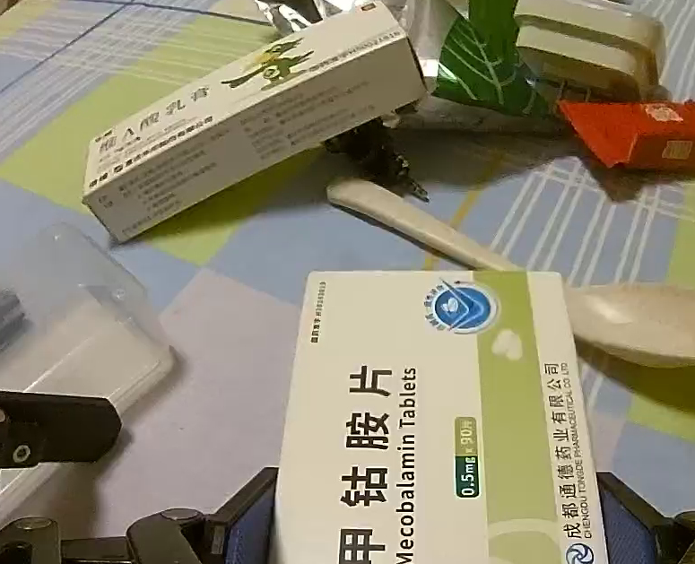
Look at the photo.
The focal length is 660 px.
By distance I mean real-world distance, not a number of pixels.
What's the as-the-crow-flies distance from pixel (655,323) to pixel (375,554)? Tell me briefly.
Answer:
Straight line: 10.5 cm.
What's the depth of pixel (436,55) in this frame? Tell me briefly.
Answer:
About 24.8 cm from the camera.
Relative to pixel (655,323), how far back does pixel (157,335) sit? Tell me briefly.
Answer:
Around 3.4 cm deeper.
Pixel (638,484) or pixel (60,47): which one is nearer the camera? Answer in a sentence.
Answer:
Pixel (638,484) is in front.
